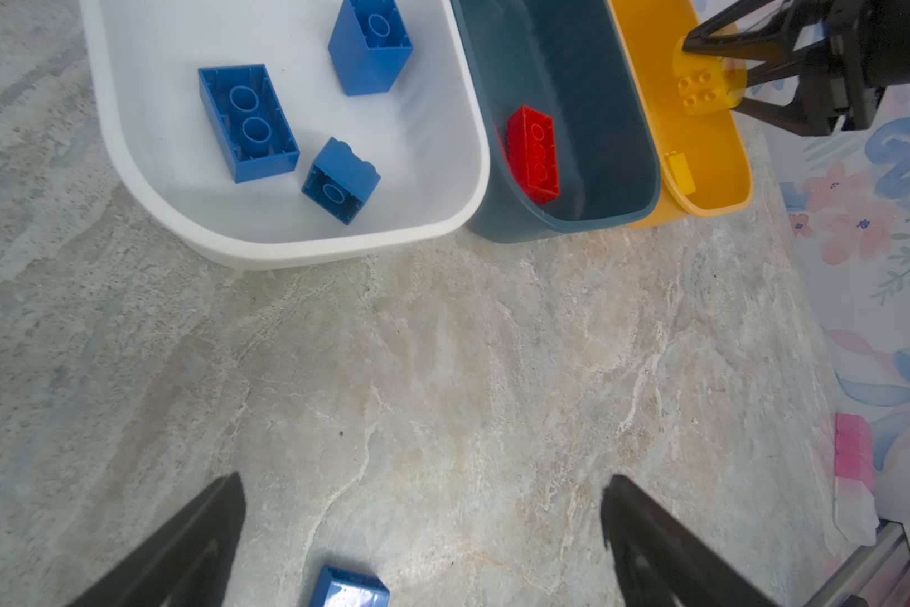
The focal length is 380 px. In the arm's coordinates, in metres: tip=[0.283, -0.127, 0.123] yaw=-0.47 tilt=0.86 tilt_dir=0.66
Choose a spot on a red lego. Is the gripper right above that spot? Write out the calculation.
Red lego: pixel (532, 148)
Spot straight below the gripper: (317, 448)
Offset right in the image: about 0.139 m
Offset up in the image: about 0.191 m
Image right, in the arm's axes = (cos(yaw), sin(yaw)) = (cos(-0.47), sin(-0.47)) = (0.892, -0.453)
Image up, in the arm's axes = (-sin(yaw), cos(yaw)) = (0.453, 0.892)
Move = offset right * image right + offset up * image up = 0.139 * (0.892, -0.453) + 0.191 * (0.453, 0.892) = (0.211, 0.107) m
New position = tip + move = (0.283, -0.127) + (0.211, 0.107) = (0.494, -0.020) m
Length of the move = sqrt(0.211^2 + 0.107^2) = 0.237 m
Lined up (within 0.02 m)? 0.237 >= 0.02, so no
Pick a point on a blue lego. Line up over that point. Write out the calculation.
Blue lego: pixel (369, 41)
Spot straight below the gripper: (317, 448)
Offset right in the image: about 0.004 m
Offset up in the image: about 0.206 m
Image right, in the arm's axes = (cos(yaw), sin(yaw)) = (cos(-0.47), sin(-0.47)) = (0.892, -0.453)
Image up, in the arm's axes = (-sin(yaw), cos(yaw)) = (0.453, 0.892)
Move = offset right * image right + offset up * image up = 0.004 * (0.892, -0.453) + 0.206 * (0.453, 0.892) = (0.097, 0.182) m
New position = tip + move = (0.283, -0.127) + (0.097, 0.182) = (0.380, 0.055) m
Length of the move = sqrt(0.097^2 + 0.182^2) = 0.206 m
Lined up before the move (within 0.02 m)? 0.206 >= 0.02, so no
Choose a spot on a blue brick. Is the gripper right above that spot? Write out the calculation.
Blue brick: pixel (343, 178)
Spot straight below the gripper: (317, 448)
Offset right in the image: about -0.004 m
Offset up in the image: about 0.123 m
Image right, in the arm's axes = (cos(yaw), sin(yaw)) = (cos(-0.47), sin(-0.47)) = (0.892, -0.453)
Image up, in the arm's axes = (-sin(yaw), cos(yaw)) = (0.453, 0.892)
Move = offset right * image right + offset up * image up = -0.004 * (0.892, -0.453) + 0.123 * (0.453, 0.892) = (0.052, 0.112) m
New position = tip + move = (0.283, -0.127) + (0.052, 0.112) = (0.335, -0.015) m
Length of the move = sqrt(0.052^2 + 0.112^2) = 0.123 m
Lined up (within 0.02 m)? 0.123 >= 0.02, so no
